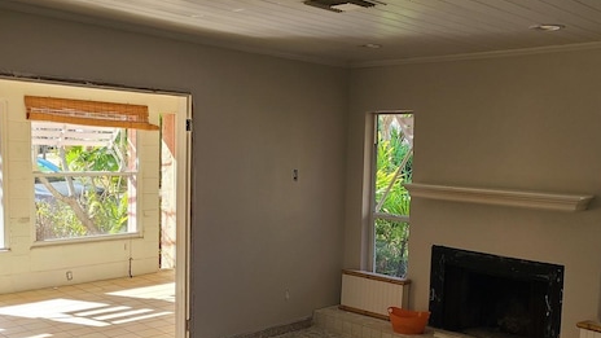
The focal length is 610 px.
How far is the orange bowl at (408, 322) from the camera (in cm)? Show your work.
Edges: (388, 313), (429, 319)
Actual span ≈ 34.0 cm
Span in the image = √((429 − 388)² + (319 − 313)²) = 41 px
Distance = focal length × actual span / span in the image = 610 × 34.0 / 41 = 505.9 cm
